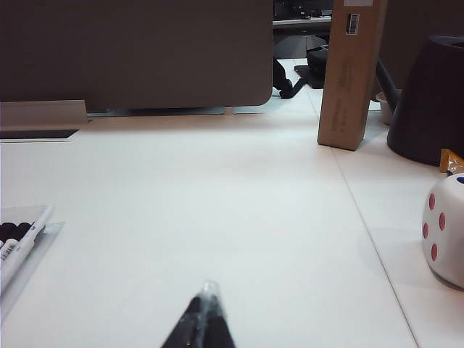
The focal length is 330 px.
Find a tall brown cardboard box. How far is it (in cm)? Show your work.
Position in the image: (349, 76)
Edges: (326, 70), (375, 76)
Apparent size = √((375 - 326)² + (76 - 70)²) = 49 px
True size ≈ 7.8 cm
Depth = focal length × true size / apparent size = 330 × 7.8 / 49 = 52.5 cm
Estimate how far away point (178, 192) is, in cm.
46.8
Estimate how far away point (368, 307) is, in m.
0.282
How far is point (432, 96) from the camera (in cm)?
48.8
